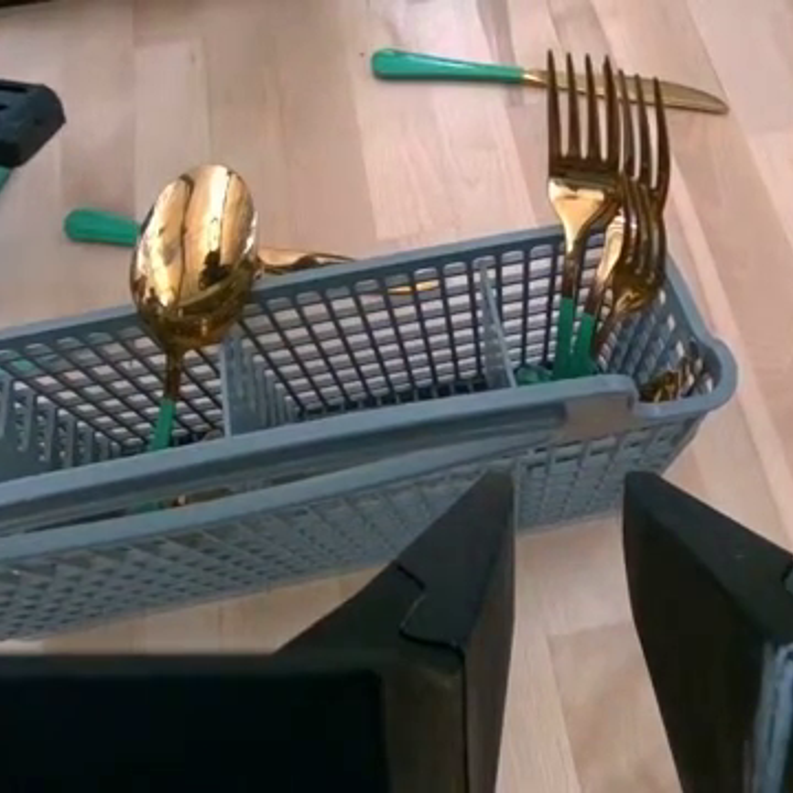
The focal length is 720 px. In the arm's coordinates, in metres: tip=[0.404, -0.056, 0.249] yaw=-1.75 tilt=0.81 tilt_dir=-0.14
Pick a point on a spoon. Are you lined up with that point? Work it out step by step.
Spoon: at (192, 252)
Going straight down, the gripper lands at: (543, 670)
Offset right in the image ~ -0.127 m
Offset up in the image ~ 0.128 m
Image right, in the arm's axes = (cos(yaw), sin(yaw)) = (cos(-1.75), sin(-1.75)) = (-0.178, -0.984)
Image up, in the arm's axes = (-sin(yaw), cos(yaw)) = (0.984, -0.178)
Move = offset right * image right + offset up * image up = -0.127 * (-0.178, -0.984) + 0.128 * (0.984, -0.178) = (0.149, 0.102) m
Target = tip + move = (0.404, -0.056) + (0.149, 0.102) = (0.553, 0.046) m
Length of the move = sqrt(0.149**2 + 0.102**2) = 0.181 m
Lined up (within 0.02 m)? 0.181 >= 0.02, so no
